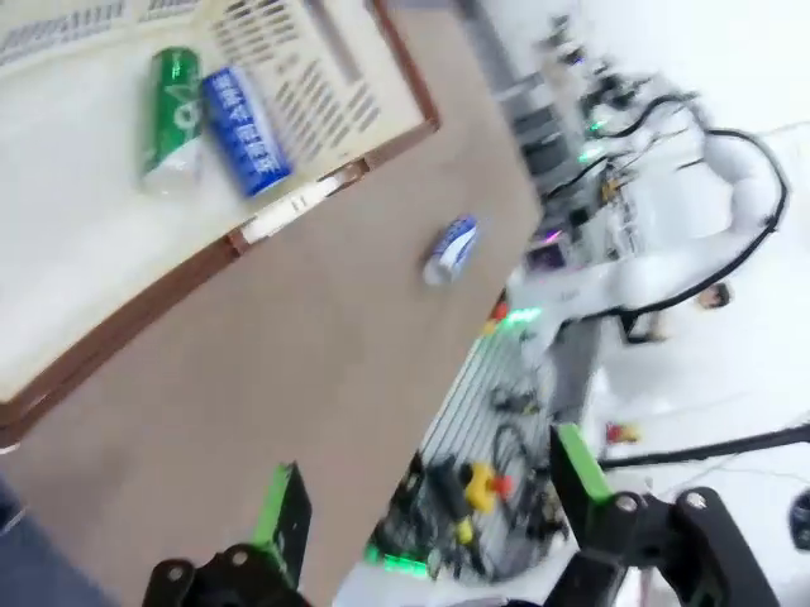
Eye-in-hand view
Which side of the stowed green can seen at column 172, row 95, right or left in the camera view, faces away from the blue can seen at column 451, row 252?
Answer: left
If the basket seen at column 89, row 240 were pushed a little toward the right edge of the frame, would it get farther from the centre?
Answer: no
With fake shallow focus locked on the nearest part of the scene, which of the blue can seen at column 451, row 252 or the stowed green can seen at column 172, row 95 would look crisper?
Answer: the stowed green can
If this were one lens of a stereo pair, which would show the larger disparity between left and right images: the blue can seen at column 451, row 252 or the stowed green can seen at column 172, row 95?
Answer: the stowed green can
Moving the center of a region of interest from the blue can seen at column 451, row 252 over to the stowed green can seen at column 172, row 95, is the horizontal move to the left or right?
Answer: left
